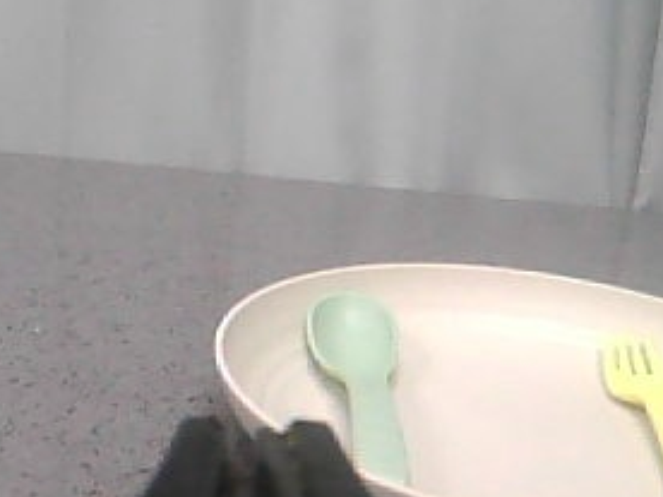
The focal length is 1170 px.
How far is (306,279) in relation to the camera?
46.8 cm

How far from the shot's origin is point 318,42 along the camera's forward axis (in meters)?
0.755

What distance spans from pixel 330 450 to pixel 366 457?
255 mm

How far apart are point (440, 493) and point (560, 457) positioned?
0.055 meters

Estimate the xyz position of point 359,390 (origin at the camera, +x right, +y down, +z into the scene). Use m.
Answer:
(0.010, 0.050, 0.413)

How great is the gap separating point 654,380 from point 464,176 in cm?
34.4

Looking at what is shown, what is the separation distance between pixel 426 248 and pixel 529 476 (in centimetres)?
26.9

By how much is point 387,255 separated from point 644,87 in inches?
9.71

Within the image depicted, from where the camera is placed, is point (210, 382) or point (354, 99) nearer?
point (210, 382)

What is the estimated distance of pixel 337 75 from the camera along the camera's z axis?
76.2 cm

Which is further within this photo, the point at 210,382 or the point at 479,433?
the point at 210,382

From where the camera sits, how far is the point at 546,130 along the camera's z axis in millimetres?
777

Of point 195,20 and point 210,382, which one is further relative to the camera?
point 195,20

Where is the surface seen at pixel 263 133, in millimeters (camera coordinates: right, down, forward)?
(-45, -76, 772)

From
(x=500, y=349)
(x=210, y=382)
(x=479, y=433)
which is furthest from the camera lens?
(x=500, y=349)

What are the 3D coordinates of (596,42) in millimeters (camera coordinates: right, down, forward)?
(169, -132, 761)

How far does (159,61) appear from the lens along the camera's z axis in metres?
0.755

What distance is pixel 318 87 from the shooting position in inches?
30.08

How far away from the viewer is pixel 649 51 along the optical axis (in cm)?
76.4

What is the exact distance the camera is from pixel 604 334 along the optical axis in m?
0.494

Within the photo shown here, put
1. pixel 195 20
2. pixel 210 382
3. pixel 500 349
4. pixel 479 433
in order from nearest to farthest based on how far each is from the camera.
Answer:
pixel 479 433 → pixel 210 382 → pixel 500 349 → pixel 195 20

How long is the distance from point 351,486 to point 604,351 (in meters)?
0.394

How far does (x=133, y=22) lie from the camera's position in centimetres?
74.7
